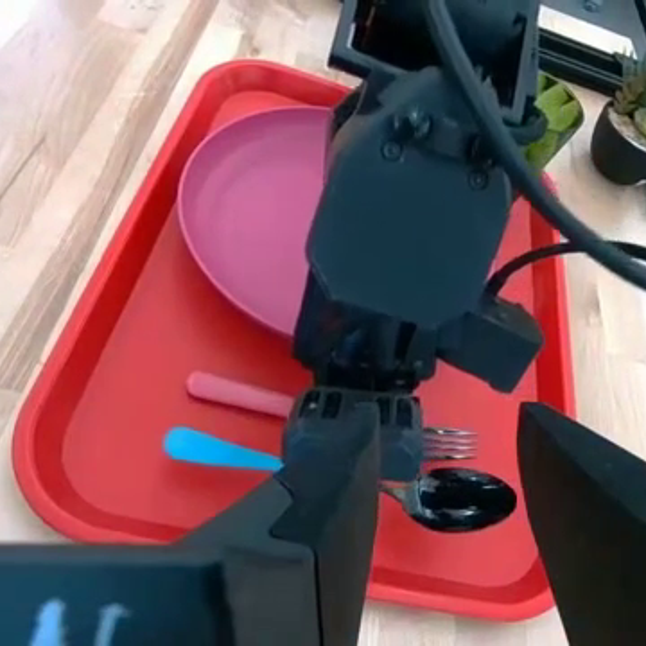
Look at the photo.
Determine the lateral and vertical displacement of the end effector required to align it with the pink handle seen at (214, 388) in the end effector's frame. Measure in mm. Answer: Move 126 mm left and 115 mm down.
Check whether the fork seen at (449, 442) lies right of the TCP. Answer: Yes.
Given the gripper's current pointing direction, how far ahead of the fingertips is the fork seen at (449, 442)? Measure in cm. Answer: Around 23.9 cm forward.
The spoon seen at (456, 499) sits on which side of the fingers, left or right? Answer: Hmm, right.
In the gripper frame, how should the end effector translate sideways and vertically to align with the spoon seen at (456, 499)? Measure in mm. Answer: Go 25 mm right and 147 mm down.
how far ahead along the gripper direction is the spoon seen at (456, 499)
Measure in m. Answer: Approximately 0.169 m.
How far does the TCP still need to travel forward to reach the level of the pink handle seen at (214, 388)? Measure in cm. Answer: 24.0 cm from the fingertips.
